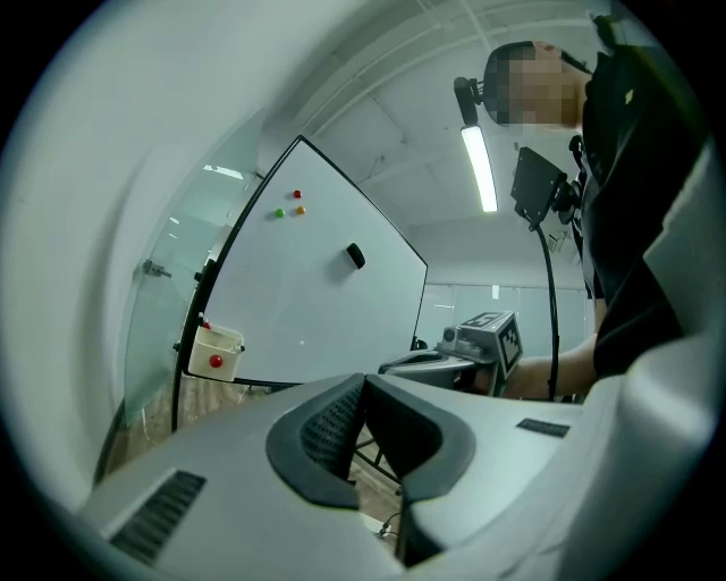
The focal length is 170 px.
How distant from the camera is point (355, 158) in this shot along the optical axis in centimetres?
246.9

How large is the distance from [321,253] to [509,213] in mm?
3700

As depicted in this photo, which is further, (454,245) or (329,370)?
(454,245)

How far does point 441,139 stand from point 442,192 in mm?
1080

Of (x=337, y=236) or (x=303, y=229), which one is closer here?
(x=303, y=229)

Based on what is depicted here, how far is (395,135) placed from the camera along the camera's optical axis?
6.247ft

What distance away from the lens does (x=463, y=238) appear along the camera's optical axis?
128.62 inches

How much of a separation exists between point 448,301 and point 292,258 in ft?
10.727

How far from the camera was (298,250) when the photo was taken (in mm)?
558

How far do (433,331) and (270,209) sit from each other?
333.5 cm

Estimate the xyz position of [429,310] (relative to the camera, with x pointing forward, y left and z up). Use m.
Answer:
(3.316, -1.333, -0.428)

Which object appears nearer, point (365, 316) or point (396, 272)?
point (365, 316)

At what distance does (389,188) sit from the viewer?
9.892ft

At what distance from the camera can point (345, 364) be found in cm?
72.3

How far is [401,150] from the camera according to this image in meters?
2.127

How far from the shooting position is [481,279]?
2915 millimetres

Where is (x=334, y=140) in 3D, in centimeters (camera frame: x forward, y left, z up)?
(217.7, 46.3, 236.1)

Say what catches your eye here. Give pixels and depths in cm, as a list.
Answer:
- box (213,352): 30.3 cm
- whiteboard (305,296): 58.5 cm
- black eraser (354,258): 70.5 cm
